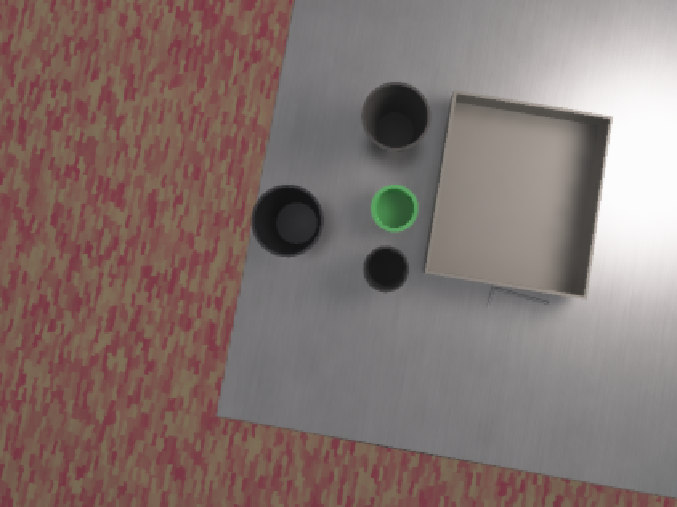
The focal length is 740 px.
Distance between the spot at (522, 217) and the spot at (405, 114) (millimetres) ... 175
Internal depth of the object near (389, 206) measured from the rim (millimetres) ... 29
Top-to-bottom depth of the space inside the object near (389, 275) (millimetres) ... 47
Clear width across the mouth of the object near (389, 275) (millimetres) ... 43
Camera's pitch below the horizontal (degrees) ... 86
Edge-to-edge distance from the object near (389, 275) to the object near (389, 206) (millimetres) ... 16
